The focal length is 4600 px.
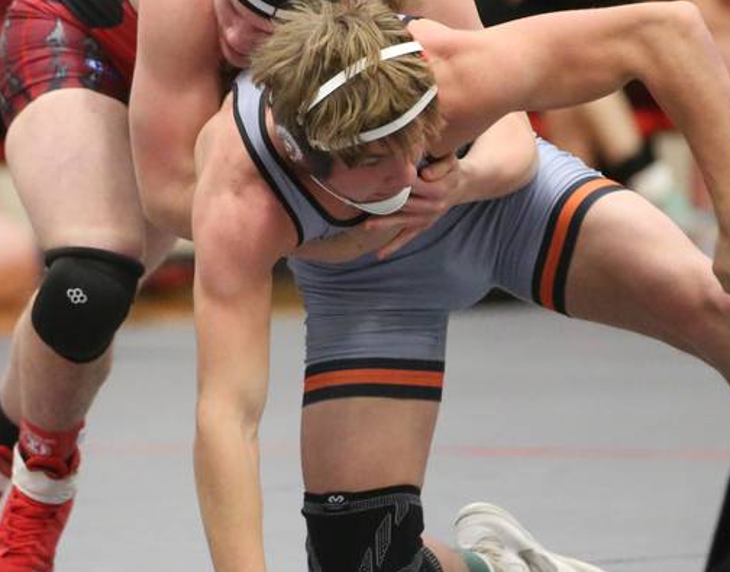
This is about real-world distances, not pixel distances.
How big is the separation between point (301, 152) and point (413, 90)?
0.53 feet

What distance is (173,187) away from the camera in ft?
20.1

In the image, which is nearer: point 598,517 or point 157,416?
point 598,517

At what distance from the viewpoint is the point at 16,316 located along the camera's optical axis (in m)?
15.5

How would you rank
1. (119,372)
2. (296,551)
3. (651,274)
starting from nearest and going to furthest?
1. (651,274)
2. (296,551)
3. (119,372)

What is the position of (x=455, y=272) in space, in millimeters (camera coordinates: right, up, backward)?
(122, 18, -6198)

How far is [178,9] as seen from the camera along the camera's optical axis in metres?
6.05

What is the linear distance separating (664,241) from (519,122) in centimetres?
36

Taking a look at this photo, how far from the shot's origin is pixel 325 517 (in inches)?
237

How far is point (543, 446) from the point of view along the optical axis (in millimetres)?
9514

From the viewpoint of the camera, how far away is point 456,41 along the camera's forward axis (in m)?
5.56

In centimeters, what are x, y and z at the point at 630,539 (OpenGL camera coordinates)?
(43, -41, -737)

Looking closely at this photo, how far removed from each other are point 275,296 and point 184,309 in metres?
0.61

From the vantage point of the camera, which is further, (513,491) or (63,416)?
(513,491)

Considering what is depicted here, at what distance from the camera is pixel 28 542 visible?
6392 millimetres

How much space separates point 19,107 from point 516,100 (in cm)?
160

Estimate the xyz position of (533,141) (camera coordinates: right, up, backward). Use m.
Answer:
(0.23, 0.19, -6.17)

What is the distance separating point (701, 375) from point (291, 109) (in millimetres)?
6699

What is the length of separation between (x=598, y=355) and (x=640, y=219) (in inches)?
273

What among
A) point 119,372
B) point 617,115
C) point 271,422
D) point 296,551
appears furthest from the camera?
point 617,115

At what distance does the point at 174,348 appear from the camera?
1345 centimetres

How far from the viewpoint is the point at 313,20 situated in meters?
5.36

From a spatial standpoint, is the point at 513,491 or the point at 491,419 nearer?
the point at 513,491
